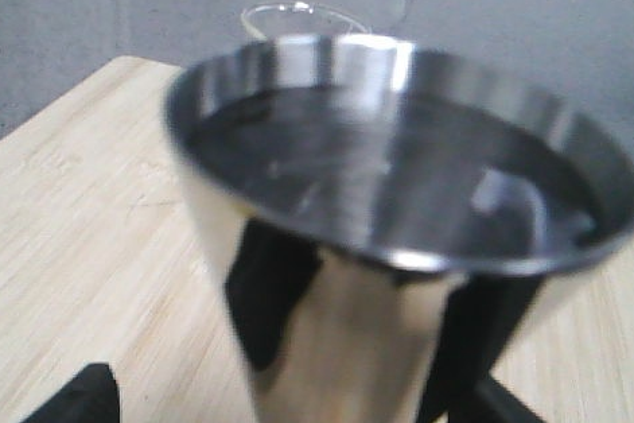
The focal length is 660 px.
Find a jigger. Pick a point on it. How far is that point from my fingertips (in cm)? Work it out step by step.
Where the fingertips would meet: pixel (286, 412), depth ≈ 11.6 cm
Jigger: pixel (397, 200), depth ≈ 7.7 cm
Forward = object depth - fingertip depth = 7.7 - 11.6 = -3.9 cm
Right of the fingertips ≈ 1.3 cm
Down from the fingertips ≈ -3.6 cm
Total distance = √(forward² + right² + down²) = √((-3.9)² + 1.3² + (-3.6)²) = 5.5 cm
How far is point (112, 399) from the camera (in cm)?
10.4
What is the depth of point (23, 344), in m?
0.187
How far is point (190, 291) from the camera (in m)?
0.212
